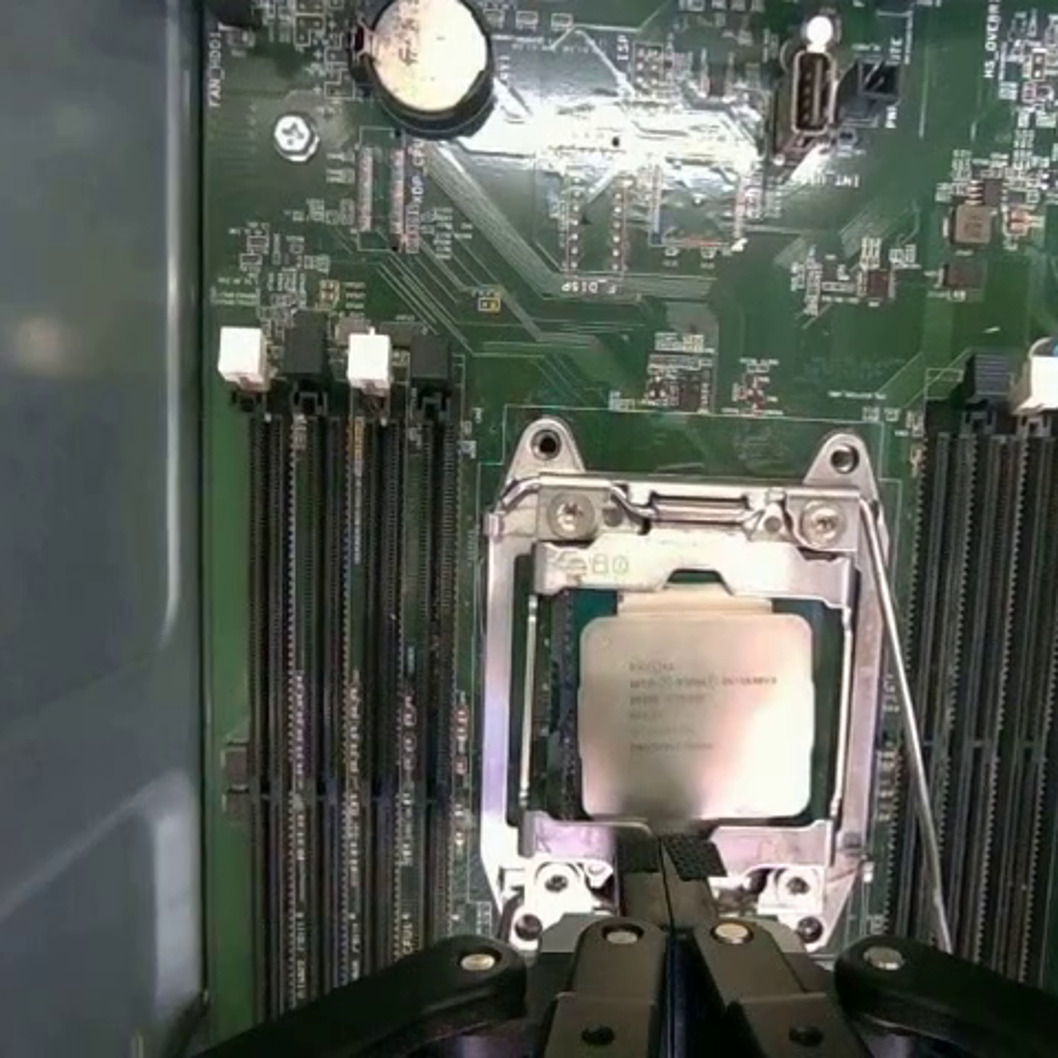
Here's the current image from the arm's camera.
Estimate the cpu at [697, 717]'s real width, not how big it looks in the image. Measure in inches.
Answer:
1.7
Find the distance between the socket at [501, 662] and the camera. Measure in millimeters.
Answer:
165
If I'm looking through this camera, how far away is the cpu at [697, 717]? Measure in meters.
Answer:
0.163
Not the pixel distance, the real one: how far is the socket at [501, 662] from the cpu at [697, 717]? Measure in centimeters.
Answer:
3.8
